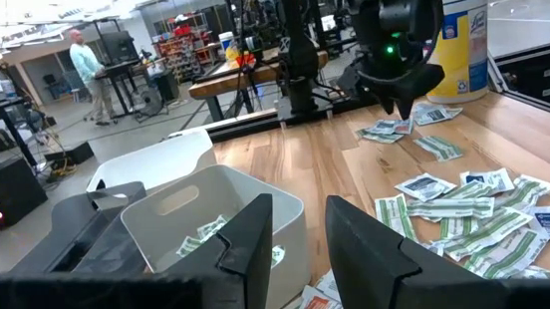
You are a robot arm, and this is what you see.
- I want to know how far the grey bin at (206, 220) is from the camera. [metres] Roughly is fine.
- 0.4 m.
- How far is the point at (4, 126) from me, looking through this camera, in metres? Roughly is fine.
- 3.4 m.
- What is the distance between the grey bin at (206, 220) and the point at (172, 49), measured point to point, in metres? Roughly is fine.
- 4.6 m.
- What's the range from the camera to the person at (84, 61), in metres? Roughly is fine.
- 4.1 m.
- i need the depth for the point at (184, 27)
[metres] Roughly is fine.
- 4.4 m.
- distance from camera to the point at (263, 148), in metres? Roughly is fine.
- 0.6 m.
- Say the depth of the point at (30, 113). [metres] Roughly is fine.
- 3.8 m.
- Work out how far the point at (172, 49) is from the camera's viewpoint. [metres] Roughly is fine.
- 4.5 m.
